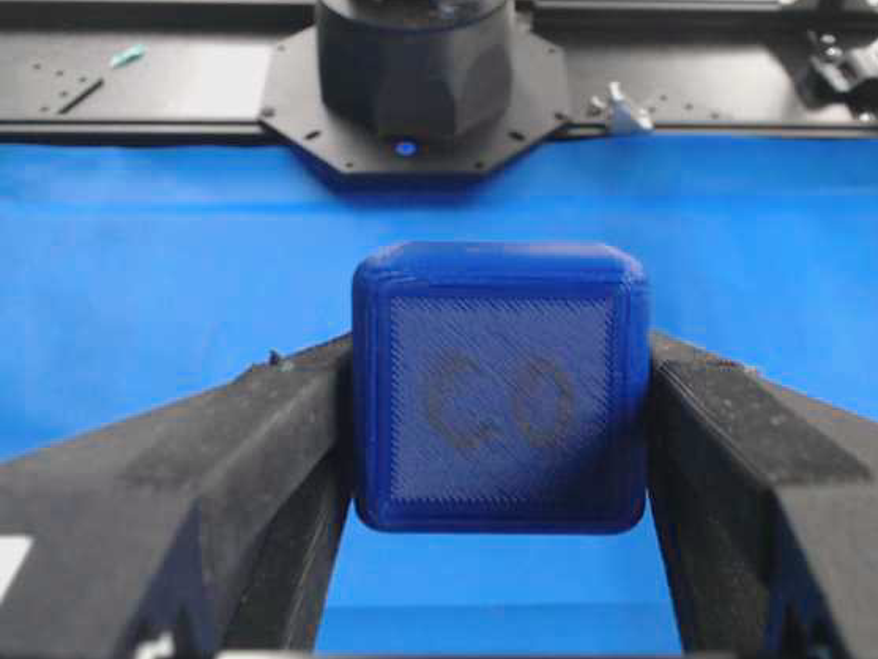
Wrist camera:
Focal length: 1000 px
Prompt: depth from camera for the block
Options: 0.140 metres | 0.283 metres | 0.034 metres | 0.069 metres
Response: 0.140 metres

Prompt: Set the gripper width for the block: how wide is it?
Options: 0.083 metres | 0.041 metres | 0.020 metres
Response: 0.041 metres

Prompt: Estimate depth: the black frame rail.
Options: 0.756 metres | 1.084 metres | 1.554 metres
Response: 0.756 metres

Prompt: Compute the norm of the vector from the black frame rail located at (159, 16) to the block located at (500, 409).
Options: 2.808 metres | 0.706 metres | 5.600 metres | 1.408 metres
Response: 0.706 metres

